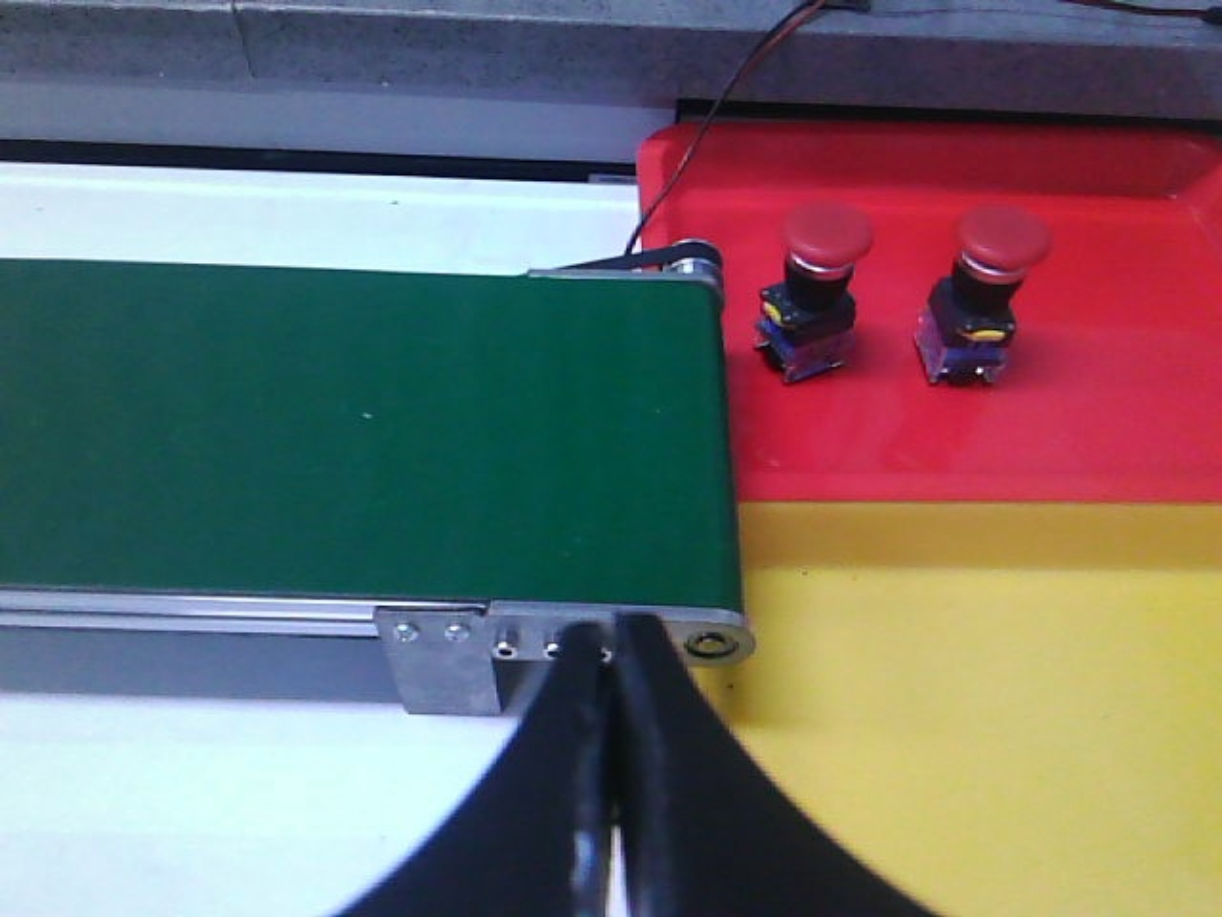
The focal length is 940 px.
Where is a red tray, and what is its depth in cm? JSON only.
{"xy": [1104, 405], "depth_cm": 42.4}
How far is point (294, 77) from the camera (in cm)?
48.3
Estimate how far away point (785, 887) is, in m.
0.062
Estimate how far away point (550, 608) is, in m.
0.278
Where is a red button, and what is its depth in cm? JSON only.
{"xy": [829, 234], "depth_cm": 38.1}
